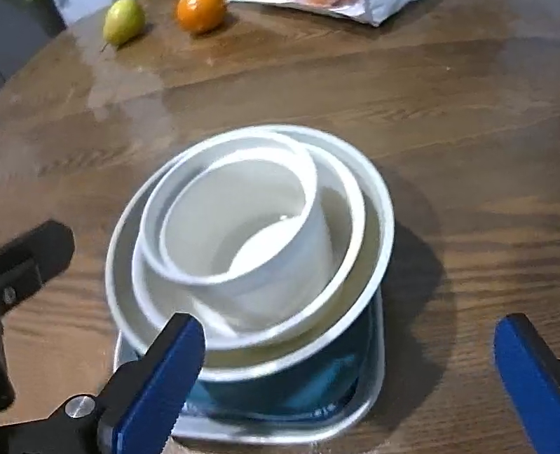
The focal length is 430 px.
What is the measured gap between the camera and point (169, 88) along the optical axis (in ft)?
1.383

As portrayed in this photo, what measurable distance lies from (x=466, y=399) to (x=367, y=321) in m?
0.067

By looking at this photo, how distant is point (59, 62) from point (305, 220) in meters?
0.592

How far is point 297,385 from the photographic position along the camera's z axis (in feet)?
0.618

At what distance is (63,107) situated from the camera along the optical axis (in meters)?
0.473

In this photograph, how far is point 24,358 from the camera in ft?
0.904

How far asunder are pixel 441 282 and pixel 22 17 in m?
1.538

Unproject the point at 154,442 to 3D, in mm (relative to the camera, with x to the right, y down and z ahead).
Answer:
(-29, 48, 85)

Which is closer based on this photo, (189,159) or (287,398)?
(287,398)

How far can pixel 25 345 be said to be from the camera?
11.10 inches

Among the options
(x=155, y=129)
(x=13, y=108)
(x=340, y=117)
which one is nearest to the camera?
(x=340, y=117)

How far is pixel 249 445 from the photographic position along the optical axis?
0.680ft

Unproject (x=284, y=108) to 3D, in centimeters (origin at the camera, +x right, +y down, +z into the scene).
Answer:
(0.3, -9.8, 35.2)

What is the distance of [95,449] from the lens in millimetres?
72

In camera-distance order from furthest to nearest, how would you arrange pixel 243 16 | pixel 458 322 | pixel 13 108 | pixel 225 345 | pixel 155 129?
pixel 13 108
pixel 243 16
pixel 155 129
pixel 458 322
pixel 225 345

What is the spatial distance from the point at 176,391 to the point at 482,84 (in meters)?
0.326

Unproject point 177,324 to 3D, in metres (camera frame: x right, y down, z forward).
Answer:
(-0.027, 0.026, 0.110)

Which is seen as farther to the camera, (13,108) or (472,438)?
(13,108)

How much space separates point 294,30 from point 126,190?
24.4cm

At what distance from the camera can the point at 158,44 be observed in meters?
0.496

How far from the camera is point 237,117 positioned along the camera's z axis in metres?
0.362

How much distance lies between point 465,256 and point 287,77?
0.235 meters

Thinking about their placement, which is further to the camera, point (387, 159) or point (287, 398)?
point (387, 159)
